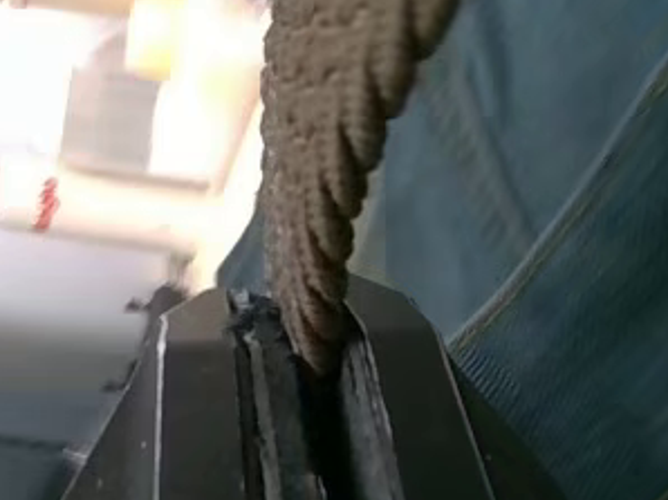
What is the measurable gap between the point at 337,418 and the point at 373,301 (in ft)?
0.035

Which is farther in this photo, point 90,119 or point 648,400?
point 90,119

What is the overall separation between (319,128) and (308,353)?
19 mm

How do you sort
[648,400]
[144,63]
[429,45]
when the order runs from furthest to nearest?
[144,63] → [648,400] → [429,45]

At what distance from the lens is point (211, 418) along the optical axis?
66 mm

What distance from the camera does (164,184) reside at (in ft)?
2.642

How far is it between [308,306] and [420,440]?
0.016m

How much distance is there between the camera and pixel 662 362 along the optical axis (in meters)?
0.180

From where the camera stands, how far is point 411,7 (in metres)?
0.067

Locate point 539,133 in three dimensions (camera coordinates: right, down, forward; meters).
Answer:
(0.058, -0.033, 0.259)

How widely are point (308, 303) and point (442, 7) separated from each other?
26 mm

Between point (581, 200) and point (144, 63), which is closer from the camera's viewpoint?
point (581, 200)

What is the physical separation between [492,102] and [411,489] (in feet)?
0.805

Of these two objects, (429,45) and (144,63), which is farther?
(144,63)

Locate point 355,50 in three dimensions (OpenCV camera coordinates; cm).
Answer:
(0.2, -1.6, 7.0)

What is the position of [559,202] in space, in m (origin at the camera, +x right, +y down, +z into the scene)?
(0.059, -0.012, 0.240)

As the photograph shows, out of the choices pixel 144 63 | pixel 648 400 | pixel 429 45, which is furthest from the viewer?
pixel 144 63

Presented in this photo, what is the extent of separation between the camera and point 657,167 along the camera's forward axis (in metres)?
0.195

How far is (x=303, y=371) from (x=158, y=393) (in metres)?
0.014

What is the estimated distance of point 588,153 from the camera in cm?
22.7

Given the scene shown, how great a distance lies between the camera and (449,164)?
32.1 centimetres

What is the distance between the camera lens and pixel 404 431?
0.065 meters

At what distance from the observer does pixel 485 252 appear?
0.285 meters
